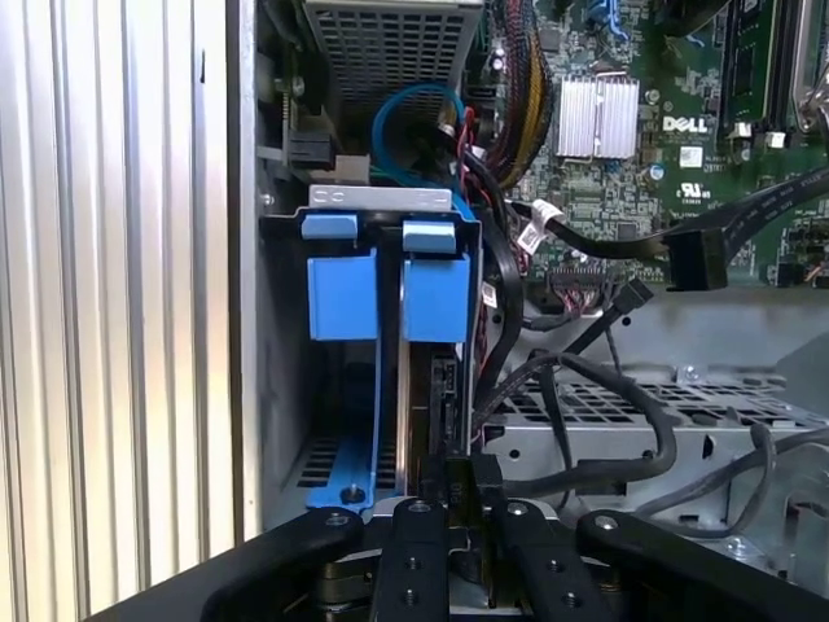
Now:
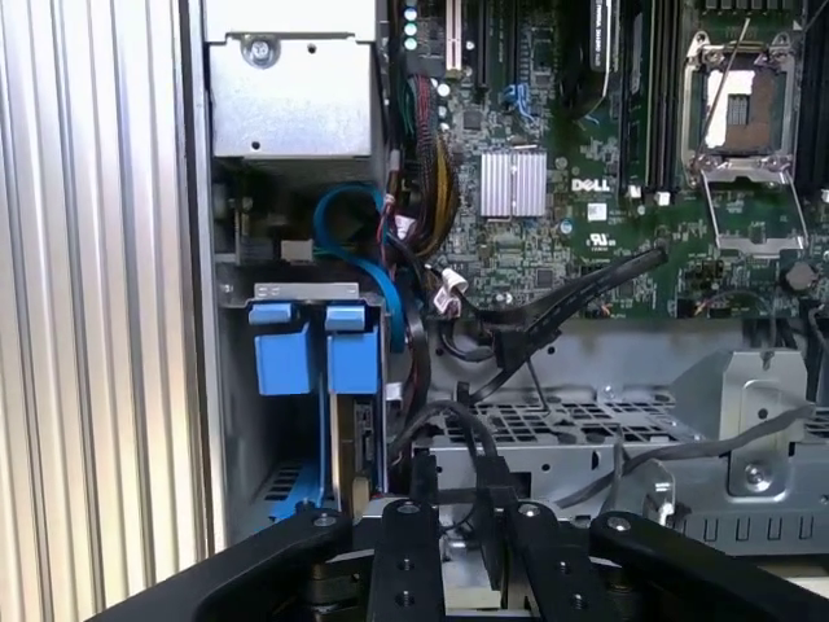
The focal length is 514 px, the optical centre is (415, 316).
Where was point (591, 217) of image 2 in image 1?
[684, 162]
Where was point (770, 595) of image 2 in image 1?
on the gripper
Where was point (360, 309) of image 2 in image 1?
[449, 226]
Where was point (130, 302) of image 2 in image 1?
[132, 250]
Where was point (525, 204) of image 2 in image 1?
[610, 142]
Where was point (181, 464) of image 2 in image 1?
[187, 444]
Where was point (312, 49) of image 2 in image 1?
out of view
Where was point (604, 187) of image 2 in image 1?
[700, 127]
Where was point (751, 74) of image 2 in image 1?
out of view
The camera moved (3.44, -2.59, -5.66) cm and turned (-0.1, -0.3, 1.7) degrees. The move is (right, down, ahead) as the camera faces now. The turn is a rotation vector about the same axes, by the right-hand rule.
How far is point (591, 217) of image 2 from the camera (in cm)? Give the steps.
Same point in image 1: (684, 162)
Lens distortion: small
Without the rotation = (684, 162) rotated by (0.1, 0.3, -1.7) degrees = (683, 153)
Parallax in x = 683 − 591 = 92 px
Pixels from centre = 683 − 415 = 268 px
Depth = (focal length × move right − pixels from centre × move ahead) ÷ parallax = (514 × 3.44 − 268 × (-5.66)) ÷ 92 = (1768.16 − (-1516.88)) ÷ 92 = 3285.04 ÷ 92 = 35.7 cm
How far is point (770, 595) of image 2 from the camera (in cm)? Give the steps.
Same point in image 1: it moves with the camera, so can't triangulate
Estimated depth ≈ 8.4 cm
